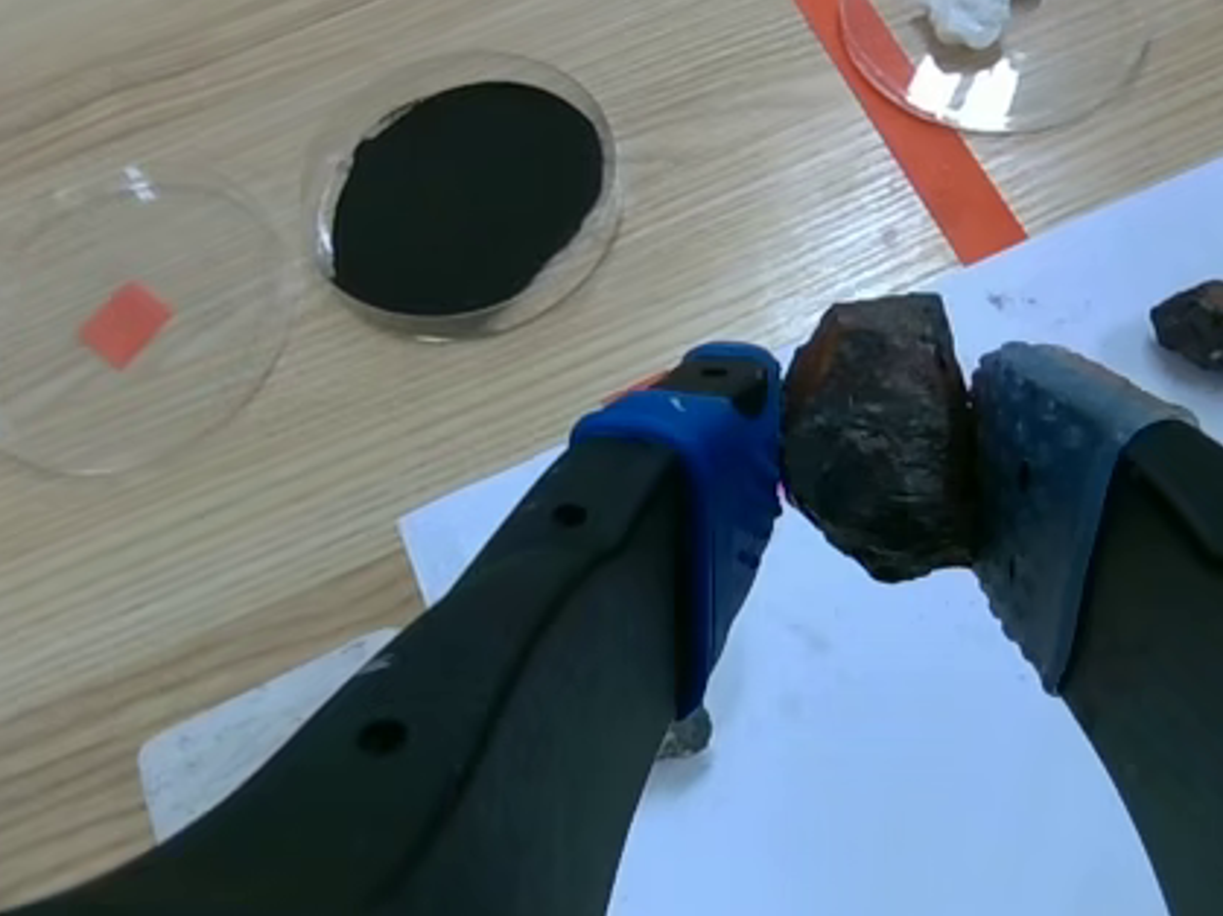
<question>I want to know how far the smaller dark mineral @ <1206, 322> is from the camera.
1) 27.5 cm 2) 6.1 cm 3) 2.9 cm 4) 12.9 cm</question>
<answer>1)</answer>
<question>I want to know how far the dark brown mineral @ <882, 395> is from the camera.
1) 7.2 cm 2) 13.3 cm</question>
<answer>2)</answer>
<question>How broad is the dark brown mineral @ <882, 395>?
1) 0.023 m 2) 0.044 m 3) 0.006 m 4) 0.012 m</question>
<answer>1)</answer>
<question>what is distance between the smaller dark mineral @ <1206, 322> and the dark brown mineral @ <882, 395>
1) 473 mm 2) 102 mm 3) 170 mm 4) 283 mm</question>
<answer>3)</answer>
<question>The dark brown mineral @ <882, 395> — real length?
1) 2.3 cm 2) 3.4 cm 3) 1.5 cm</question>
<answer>2)</answer>
